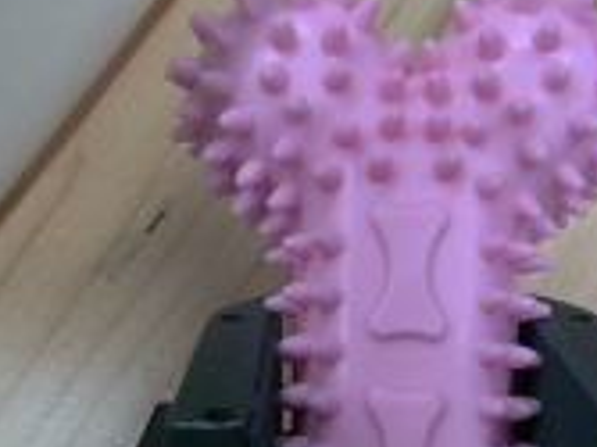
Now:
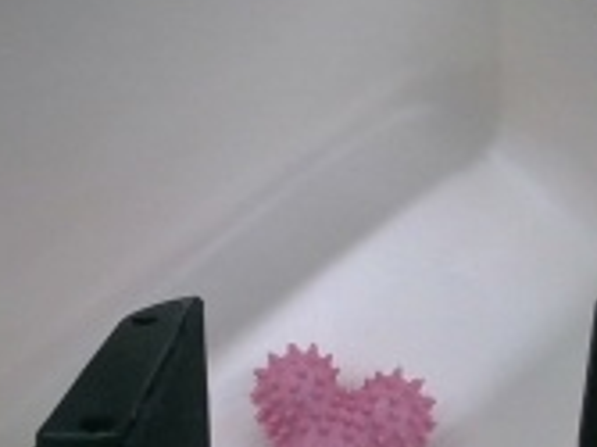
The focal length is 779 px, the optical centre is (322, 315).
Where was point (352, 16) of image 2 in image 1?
out of view
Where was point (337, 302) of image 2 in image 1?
out of view
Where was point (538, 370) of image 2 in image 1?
out of view
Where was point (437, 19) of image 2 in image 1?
out of view
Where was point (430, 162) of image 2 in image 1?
out of view
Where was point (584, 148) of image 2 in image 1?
out of view
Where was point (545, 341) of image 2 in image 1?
out of view
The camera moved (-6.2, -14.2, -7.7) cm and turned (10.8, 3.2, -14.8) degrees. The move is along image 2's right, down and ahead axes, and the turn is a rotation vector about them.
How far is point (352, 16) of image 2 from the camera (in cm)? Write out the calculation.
Same point in image 1: out of view, so can't triangulate
Depth by eye ~ 26.0 cm
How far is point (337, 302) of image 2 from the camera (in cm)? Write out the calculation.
Same point in image 1: out of view, so can't triangulate
Depth by eye ~ 28.3 cm
